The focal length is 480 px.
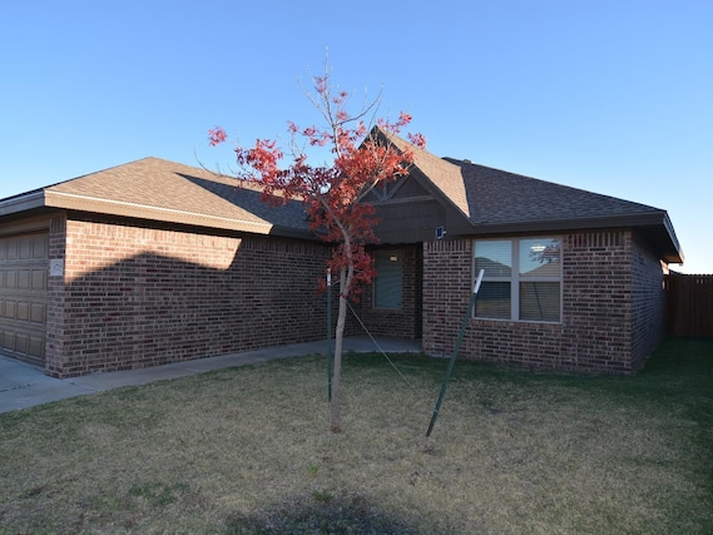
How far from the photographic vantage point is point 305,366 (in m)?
9.31

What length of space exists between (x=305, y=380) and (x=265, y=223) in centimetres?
434

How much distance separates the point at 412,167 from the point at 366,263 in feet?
20.8

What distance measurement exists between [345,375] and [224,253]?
409 cm

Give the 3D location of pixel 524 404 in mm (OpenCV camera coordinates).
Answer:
(2305, 1877, 6667)

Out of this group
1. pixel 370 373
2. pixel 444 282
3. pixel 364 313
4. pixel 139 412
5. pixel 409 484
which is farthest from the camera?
pixel 364 313

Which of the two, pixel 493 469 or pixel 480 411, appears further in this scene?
pixel 480 411

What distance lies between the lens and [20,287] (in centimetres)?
969

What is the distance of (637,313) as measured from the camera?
32.0 ft

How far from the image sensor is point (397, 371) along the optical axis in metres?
8.93

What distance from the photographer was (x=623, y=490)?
157 inches

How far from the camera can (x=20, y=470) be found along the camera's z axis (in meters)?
4.22

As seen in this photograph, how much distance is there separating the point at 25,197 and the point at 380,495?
7619 millimetres

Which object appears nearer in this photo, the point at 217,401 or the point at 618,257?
the point at 217,401

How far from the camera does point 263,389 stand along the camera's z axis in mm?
7341

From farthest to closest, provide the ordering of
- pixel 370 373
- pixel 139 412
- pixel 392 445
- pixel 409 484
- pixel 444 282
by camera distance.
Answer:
pixel 444 282
pixel 370 373
pixel 139 412
pixel 392 445
pixel 409 484

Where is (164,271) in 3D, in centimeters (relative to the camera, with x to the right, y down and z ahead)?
(-380, 7, 944)

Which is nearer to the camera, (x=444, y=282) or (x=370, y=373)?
(x=370, y=373)

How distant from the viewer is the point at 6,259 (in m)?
10.3

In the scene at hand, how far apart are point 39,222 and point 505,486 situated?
8.99 metres

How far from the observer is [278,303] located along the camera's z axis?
1206 cm

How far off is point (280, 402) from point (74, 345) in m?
4.07

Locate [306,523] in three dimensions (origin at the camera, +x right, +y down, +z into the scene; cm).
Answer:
(-35, 180, 339)
